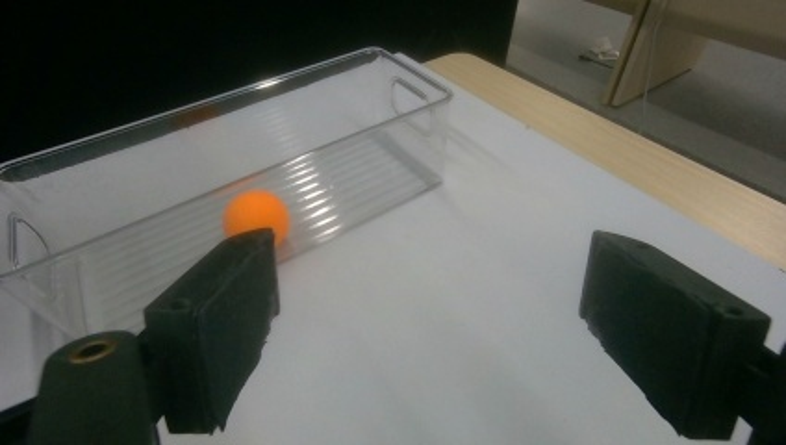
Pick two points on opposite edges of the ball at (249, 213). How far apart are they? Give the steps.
Actual size ≈ 4.0 cm
Edge pixels: (224, 208), (288, 222)
Apparent size = √((288 − 224)² + (222 − 208)²) = 66 px
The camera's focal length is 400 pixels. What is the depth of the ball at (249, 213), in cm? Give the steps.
Distance = focal length × actual size ÷ apparent size = 400 × 4.0 ÷ 66 = 24.2 cm
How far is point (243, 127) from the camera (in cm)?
29.2
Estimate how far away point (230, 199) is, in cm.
21.3
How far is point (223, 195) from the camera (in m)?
0.210
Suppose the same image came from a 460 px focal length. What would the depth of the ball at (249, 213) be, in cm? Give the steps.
Distance = focal length × actual size ÷ apparent size = 460 × 4.0 ÷ 66 = 27.9 cm
